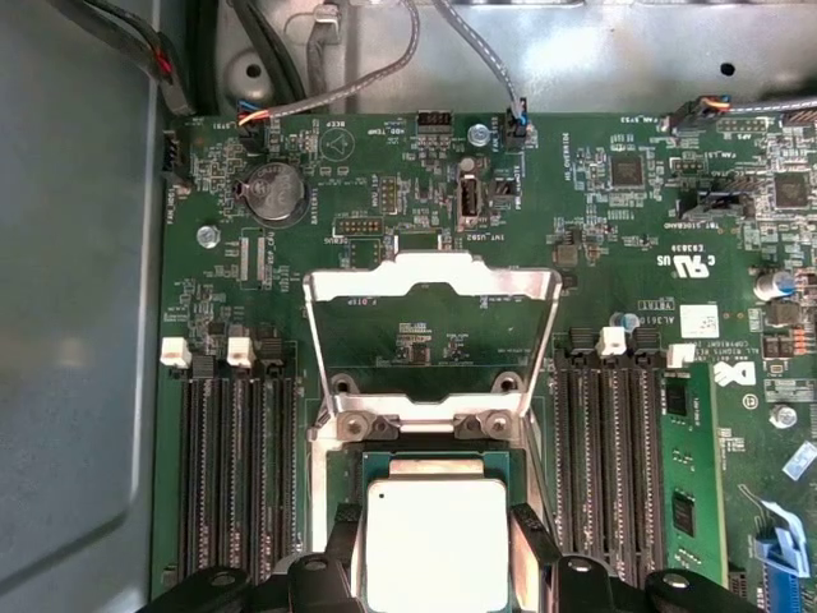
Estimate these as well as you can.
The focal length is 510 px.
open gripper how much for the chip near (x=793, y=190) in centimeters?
1.2 centimeters.
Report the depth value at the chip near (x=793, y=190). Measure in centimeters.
17.6 centimeters.
